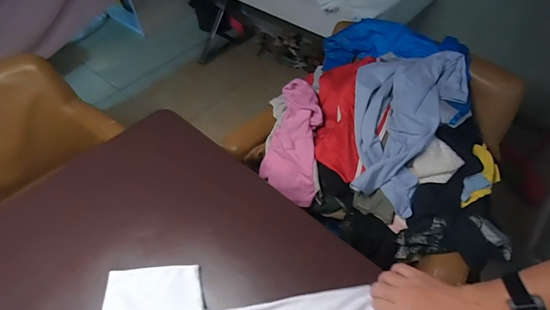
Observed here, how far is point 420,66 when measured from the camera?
2.977 ft

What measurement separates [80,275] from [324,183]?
22.65 inches

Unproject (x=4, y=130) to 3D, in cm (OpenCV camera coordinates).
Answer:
(-82.6, -7.4, 105.0)

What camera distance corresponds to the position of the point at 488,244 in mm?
734

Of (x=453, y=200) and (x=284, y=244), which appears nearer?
(x=284, y=244)

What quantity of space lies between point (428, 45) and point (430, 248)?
21.94 inches

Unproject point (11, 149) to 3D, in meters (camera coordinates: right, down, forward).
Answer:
(-0.822, -0.016, 1.073)

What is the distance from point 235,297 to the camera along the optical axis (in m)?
0.597

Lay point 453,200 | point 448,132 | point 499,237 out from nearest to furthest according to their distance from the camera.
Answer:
point 499,237
point 453,200
point 448,132

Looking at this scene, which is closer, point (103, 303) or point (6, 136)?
point (103, 303)

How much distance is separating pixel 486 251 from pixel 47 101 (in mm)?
1300

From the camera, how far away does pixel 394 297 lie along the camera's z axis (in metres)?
0.500

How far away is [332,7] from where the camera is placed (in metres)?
1.270

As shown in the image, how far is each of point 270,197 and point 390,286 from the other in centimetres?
27.5

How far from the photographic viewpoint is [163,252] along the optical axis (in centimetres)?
64.5

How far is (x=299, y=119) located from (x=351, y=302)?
551 millimetres

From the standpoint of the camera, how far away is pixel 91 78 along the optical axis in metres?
2.278

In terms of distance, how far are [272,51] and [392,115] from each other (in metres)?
1.643

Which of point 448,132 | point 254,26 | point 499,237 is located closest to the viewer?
point 499,237

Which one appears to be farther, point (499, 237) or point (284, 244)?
point (499, 237)

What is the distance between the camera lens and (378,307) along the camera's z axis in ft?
1.687

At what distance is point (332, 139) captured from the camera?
3.091ft

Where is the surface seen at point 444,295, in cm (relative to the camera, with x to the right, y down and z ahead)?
(23.6, 19.5, 46.4)
